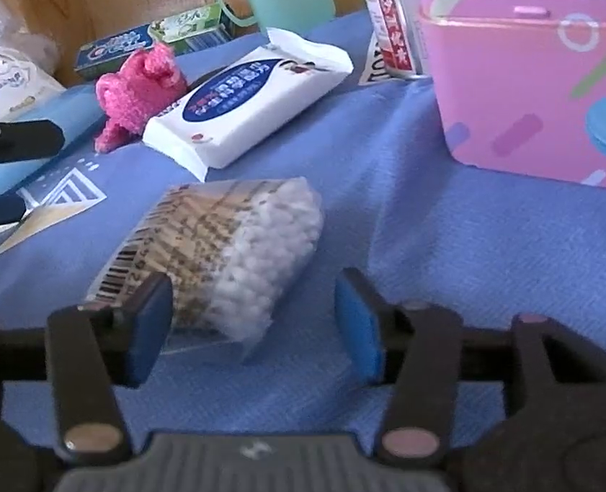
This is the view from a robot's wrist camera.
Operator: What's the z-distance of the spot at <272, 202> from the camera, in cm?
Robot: Roughly 17 centimetres from the viewpoint.
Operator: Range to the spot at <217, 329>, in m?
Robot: About 0.15 metres.
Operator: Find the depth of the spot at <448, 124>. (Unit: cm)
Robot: 20 centimetres.
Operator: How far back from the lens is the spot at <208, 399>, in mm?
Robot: Maybe 152 millimetres.
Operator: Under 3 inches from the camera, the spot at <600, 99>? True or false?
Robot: false
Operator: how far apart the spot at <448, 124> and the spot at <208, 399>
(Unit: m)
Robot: Roughly 0.13 metres.
